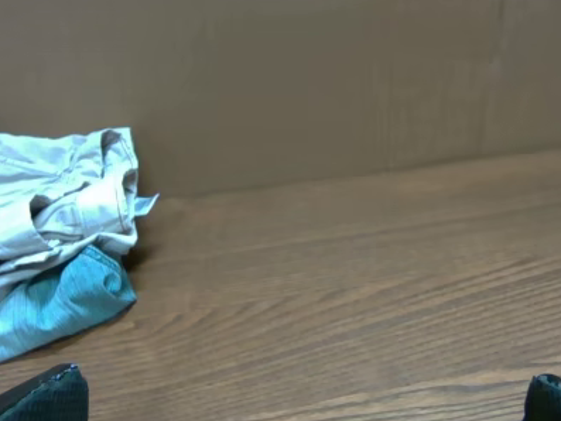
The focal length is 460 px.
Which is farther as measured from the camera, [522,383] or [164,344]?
[164,344]

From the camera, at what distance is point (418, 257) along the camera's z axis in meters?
0.44

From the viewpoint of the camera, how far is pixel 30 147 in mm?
503

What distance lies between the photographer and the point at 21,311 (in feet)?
1.18

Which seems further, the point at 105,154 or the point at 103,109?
the point at 103,109

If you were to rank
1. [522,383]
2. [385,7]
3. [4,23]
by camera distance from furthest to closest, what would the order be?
[385,7] > [4,23] > [522,383]

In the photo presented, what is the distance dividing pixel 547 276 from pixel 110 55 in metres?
0.50

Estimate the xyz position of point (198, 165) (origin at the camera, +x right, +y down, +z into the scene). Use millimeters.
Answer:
(-104, -56, 600)

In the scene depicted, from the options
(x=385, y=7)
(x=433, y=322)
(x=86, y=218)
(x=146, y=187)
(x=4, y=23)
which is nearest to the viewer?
(x=433, y=322)

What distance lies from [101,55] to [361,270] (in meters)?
0.36

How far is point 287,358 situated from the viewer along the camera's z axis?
0.34 m

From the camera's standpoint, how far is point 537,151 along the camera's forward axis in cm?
66.2

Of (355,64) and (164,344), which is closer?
(164,344)

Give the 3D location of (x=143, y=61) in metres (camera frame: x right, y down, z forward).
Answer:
(-0.152, -0.166, 0.528)

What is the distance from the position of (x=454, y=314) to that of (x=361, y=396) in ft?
0.38

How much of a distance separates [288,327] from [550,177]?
0.43 m

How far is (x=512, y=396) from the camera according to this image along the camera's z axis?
287 millimetres

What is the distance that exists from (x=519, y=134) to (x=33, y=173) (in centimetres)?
62.8

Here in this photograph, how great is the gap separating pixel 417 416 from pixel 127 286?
265 millimetres

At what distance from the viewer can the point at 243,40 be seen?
532 millimetres

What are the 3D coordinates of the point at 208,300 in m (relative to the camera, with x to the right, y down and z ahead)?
(-0.064, 0.081, 0.413)

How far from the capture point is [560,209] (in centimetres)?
50.1

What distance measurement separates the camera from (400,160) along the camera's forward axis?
64.0 centimetres
